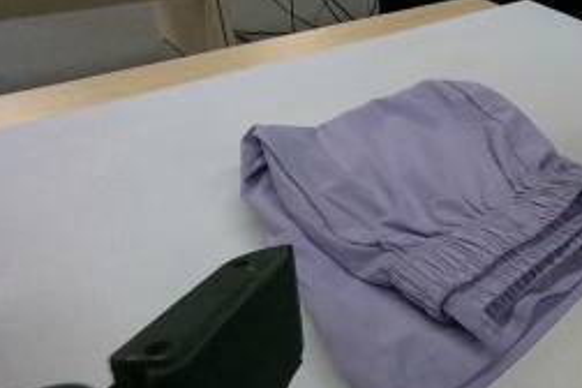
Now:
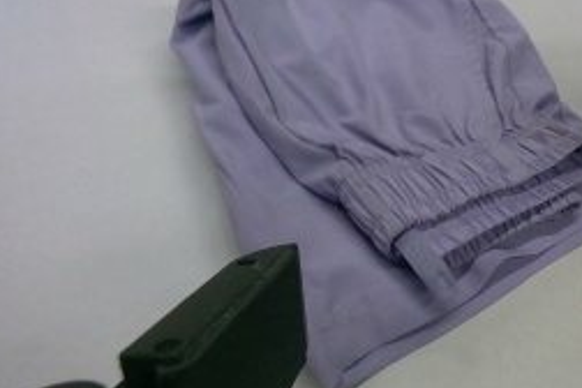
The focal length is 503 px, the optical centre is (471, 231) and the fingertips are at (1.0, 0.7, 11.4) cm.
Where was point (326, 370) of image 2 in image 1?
out of view
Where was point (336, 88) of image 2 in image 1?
[371, 196]
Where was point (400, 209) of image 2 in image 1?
[441, 279]
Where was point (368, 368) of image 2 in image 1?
out of view
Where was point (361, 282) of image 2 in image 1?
[423, 345]
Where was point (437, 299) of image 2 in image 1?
[488, 345]
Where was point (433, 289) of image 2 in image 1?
[482, 338]
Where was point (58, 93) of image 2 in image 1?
[168, 254]
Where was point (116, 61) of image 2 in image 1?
[204, 219]
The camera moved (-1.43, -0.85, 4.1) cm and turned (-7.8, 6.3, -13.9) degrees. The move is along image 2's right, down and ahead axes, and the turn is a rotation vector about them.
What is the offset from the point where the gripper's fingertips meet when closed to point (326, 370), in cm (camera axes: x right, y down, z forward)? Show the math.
Match in image 1: out of view, so can't triangulate
Depth by eye ≈ 17.2 cm
Right of the camera = (x - centre x) · depth / focal length = (326 - 471) · 17.2 / 503 = -5.0 cm
Down from the camera = (y - centre y) · depth / focal length = (370 - 231) · 17.2 / 503 = 4.8 cm
Offset = (right, down, depth) - fingertips = (-5.0, 4.8, 17.2) - (1.0, 0.7, 11.4) = (-6.0, 4.1, 5.8) cm
Between the fingers? no
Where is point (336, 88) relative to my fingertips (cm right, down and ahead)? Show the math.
Match in image 1: (371, 196)
Lens distortion: small
Corrected for the turn = (371, 196) rotated by (7.8, -6.3, 13.9) degrees = (330, 93)
Parallax in x = 330 - 336 = -6 px, too small to triangulate
Depth by eye ≈ 24.6 cm
Right of the camera = (x - centre x) · depth / focal length = (336 - 471) · 24.6 / 503 = -6.6 cm
Down from the camera = (y - centre y) · depth / focal length = (88 - 231) · 24.6 / 503 = -7.0 cm
Offset = (right, down, depth) - fingertips = (-6.6, -7.0, 24.6) - (1.0, 0.7, 11.4) = (-7.6, -7.7, 13.2) cm
Between the fingers? no
